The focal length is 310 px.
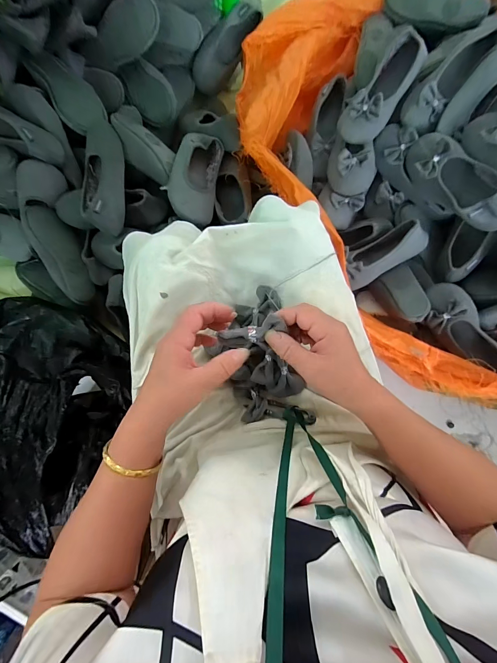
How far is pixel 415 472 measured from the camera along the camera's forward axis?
0.316m

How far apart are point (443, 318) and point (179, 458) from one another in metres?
0.579

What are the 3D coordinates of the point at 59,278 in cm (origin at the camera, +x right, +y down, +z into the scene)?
(-42.0, -11.7, 68.6)

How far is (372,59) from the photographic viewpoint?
2.542 feet

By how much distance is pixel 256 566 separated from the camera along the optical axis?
0.202 meters

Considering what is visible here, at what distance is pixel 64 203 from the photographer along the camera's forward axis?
27.67 inches

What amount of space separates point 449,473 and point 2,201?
3.133 feet

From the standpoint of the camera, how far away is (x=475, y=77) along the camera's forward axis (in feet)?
2.070

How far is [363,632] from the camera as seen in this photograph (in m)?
0.171

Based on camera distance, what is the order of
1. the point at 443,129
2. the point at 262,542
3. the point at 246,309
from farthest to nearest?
the point at 443,129 > the point at 246,309 > the point at 262,542

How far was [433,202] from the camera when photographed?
26.87 inches

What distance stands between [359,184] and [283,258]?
15.54 inches

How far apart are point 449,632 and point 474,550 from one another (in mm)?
156

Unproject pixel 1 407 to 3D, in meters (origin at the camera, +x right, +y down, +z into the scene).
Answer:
(-0.468, 0.144, 0.585)

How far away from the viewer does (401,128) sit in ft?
2.207

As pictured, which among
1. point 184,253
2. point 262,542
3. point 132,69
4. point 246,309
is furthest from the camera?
point 132,69

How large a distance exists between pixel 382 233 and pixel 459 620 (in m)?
0.657

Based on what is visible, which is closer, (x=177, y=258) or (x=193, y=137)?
(x=177, y=258)

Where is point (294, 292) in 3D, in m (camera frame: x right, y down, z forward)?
(0.062, -0.053, 0.418)

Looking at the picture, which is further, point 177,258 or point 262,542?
point 177,258

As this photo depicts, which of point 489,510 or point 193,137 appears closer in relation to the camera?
point 489,510

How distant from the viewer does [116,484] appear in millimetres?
308

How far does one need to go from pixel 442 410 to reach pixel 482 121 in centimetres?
70.3
